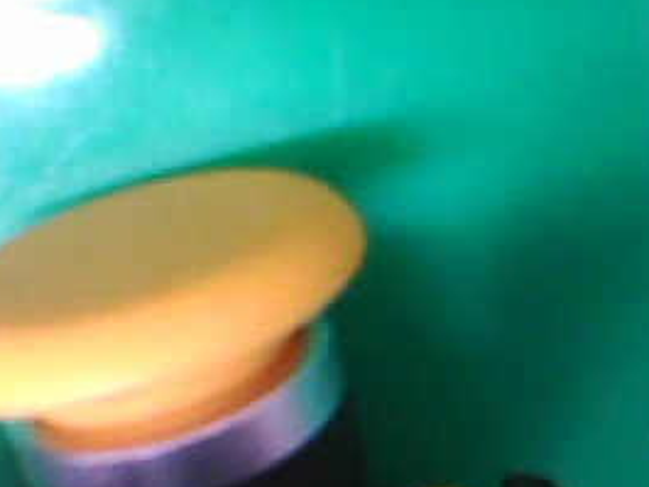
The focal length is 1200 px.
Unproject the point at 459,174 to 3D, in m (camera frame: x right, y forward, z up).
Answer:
(0.013, 0.118, 0.007)

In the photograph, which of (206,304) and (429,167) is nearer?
(206,304)

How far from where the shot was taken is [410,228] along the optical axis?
0.389 ft

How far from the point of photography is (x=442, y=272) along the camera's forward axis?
0.120 m

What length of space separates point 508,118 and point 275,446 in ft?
0.134

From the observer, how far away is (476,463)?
126mm

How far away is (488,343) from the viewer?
12.3 centimetres

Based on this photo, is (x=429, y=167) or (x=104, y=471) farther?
(x=429, y=167)

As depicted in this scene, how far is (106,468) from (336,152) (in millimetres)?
38

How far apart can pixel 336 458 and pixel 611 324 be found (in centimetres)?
3.7

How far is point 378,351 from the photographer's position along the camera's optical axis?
0.122 m

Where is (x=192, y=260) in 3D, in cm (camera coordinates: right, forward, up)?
(-1.1, 9.7, -0.1)

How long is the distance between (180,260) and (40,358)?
0.54 inches

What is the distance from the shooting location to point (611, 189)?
0.120 meters

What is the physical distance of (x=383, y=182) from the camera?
0.117m

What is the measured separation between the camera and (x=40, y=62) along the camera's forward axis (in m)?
0.110

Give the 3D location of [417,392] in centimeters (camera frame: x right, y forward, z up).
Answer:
(1.0, 12.3, -1.5)

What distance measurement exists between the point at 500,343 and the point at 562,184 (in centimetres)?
1.7

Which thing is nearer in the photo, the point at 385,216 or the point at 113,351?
the point at 113,351

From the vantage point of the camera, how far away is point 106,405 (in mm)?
96
